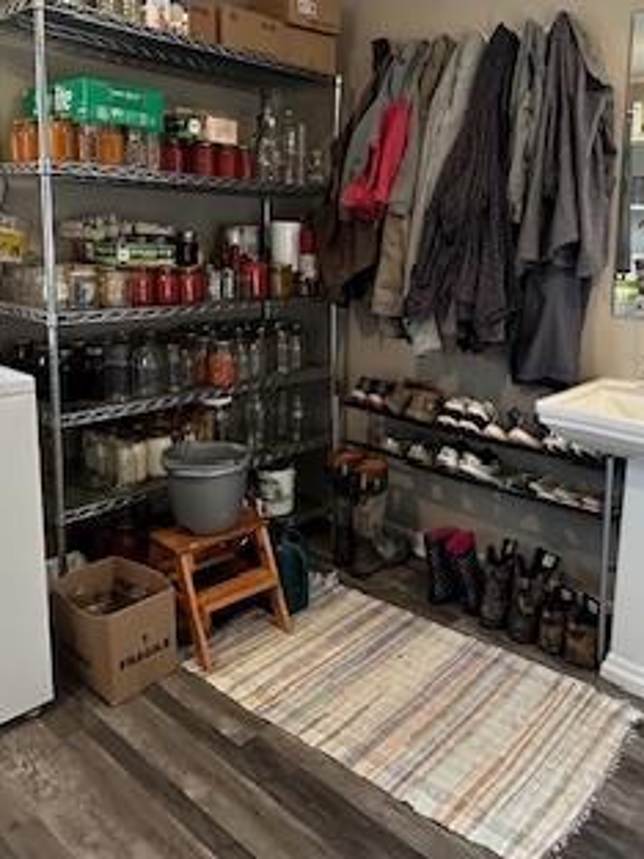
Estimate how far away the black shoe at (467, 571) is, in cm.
260.6
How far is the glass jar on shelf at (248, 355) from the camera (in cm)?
281.3
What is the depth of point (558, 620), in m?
2.359
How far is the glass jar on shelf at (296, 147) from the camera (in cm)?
301.4
